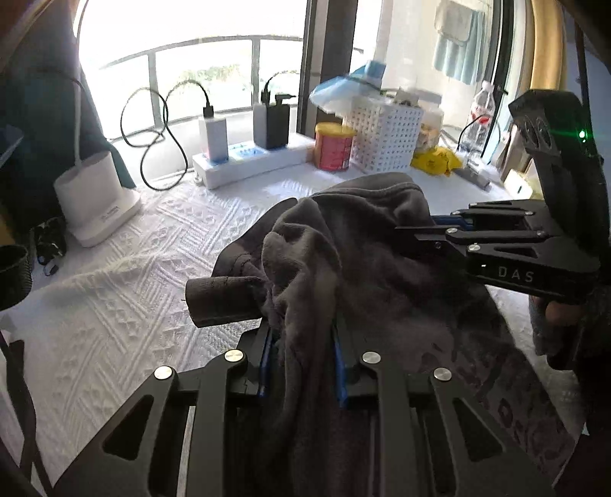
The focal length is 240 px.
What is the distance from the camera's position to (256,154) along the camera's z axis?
295mm

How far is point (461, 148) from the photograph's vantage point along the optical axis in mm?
439

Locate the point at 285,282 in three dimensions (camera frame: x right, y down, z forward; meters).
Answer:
(-0.009, 0.013, 0.106)

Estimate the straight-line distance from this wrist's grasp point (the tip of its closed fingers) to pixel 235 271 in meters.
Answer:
0.046

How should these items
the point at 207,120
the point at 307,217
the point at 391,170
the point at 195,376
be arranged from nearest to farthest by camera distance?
the point at 195,376 < the point at 307,217 < the point at 207,120 < the point at 391,170

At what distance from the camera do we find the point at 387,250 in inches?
6.09

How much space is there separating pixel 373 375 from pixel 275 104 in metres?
0.319

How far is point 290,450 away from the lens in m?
0.075

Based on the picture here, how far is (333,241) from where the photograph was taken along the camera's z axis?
142 millimetres

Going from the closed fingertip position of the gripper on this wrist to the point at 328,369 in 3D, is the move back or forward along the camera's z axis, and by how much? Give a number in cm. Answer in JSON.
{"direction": "back", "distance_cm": 3.9}

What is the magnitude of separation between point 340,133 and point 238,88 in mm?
1655

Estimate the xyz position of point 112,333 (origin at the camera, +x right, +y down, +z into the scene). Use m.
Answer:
(-0.149, 0.062, 0.129)

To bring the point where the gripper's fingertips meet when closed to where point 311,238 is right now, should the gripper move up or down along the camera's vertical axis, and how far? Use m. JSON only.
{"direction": "up", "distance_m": 0.043}

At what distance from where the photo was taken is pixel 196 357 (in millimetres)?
134

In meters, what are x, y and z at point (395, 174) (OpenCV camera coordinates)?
(0.074, -0.064, 0.173)

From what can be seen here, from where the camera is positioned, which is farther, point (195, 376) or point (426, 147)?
point (426, 147)

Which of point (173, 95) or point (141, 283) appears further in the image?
point (173, 95)

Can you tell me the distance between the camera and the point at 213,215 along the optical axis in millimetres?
237

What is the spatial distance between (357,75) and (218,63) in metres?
1.604

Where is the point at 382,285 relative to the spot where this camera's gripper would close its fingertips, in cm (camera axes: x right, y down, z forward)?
(5.0, -1.4, 1.3)

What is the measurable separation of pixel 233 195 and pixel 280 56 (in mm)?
1791

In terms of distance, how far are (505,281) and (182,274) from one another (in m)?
0.220

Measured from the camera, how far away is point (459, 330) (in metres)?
0.133

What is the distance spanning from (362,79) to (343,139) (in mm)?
98

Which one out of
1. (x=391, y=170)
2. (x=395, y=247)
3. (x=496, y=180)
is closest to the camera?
(x=395, y=247)

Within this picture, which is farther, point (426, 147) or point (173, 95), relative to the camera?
point (173, 95)

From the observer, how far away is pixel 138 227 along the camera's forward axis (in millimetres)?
214
